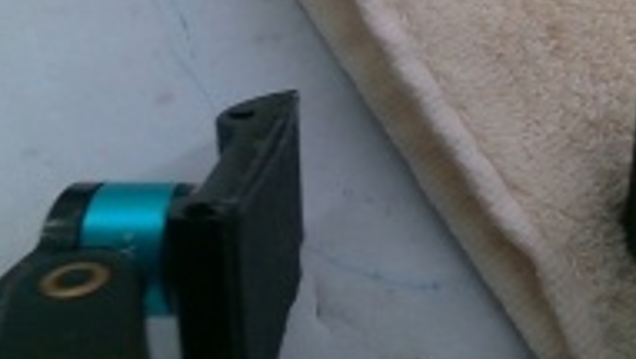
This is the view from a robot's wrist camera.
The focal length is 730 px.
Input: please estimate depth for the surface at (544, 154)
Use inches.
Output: It's 3.7 in away.
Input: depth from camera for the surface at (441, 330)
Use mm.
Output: About 103 mm.
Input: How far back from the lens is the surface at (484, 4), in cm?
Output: Depth: 10.1 cm.
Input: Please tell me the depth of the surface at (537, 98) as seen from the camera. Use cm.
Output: Its depth is about 9.6 cm.
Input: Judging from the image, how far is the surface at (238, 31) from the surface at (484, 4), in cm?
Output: They're about 4.3 cm apart.
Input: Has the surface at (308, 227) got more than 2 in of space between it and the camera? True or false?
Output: True.
